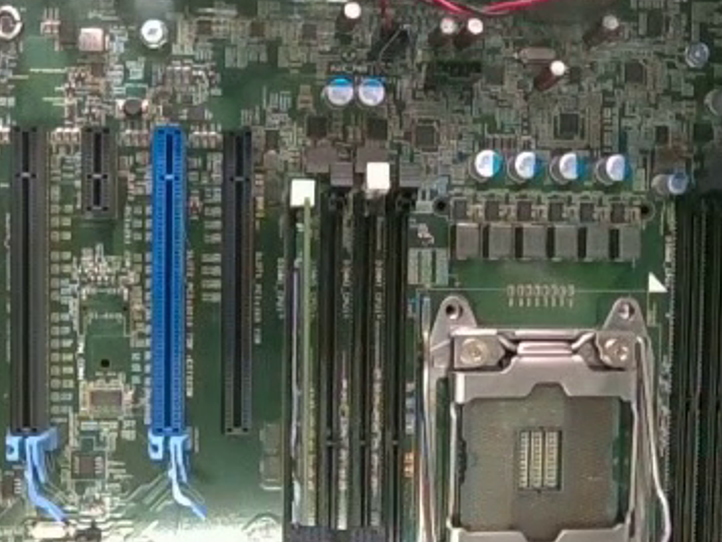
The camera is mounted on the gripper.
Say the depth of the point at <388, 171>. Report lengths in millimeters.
232 mm
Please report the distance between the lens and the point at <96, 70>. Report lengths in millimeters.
238 mm
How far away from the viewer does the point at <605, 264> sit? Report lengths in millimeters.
262 mm
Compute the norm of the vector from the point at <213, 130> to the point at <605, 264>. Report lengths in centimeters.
13.1 cm
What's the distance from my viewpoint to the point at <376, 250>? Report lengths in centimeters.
25.0 cm
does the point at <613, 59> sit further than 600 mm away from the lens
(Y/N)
N
